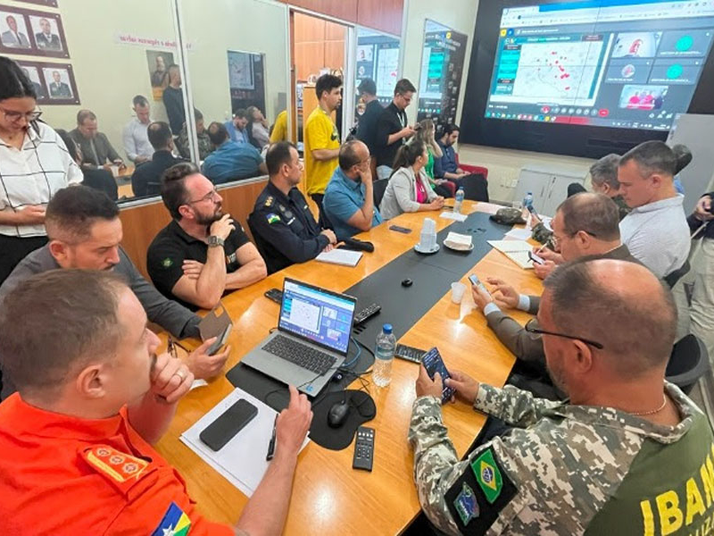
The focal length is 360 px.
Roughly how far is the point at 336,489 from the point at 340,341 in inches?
21.1

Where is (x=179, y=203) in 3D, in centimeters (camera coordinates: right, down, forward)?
(-91, -33, 182)

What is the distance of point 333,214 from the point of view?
9.19 feet

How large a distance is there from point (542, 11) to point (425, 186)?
12.0 ft

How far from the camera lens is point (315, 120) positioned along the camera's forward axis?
351 centimetres

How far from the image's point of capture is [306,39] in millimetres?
6282

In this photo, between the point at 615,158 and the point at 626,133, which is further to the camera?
the point at 626,133

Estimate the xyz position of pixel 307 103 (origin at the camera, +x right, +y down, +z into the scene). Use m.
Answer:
(-0.86, -2.82, 6.17)

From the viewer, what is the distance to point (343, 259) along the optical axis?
2.27 metres

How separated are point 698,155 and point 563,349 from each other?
484 centimetres

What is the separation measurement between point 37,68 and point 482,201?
4082 millimetres

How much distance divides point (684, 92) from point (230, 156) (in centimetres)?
544

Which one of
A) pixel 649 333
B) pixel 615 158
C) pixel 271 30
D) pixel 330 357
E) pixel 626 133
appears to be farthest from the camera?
pixel 626 133

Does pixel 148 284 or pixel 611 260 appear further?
pixel 148 284

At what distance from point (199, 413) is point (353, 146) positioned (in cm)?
216

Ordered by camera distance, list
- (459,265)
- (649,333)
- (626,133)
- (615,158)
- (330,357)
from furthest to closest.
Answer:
(626,133) > (615,158) > (459,265) > (330,357) > (649,333)

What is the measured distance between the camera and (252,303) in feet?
5.73

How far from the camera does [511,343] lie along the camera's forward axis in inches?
61.3

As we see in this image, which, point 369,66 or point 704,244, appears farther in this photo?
point 369,66

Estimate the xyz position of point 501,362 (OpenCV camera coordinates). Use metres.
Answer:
(0.58, 0.38, 1.50)

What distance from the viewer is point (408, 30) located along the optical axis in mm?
5117

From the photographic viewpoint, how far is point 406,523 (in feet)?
2.89

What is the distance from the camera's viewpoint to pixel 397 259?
7.80ft
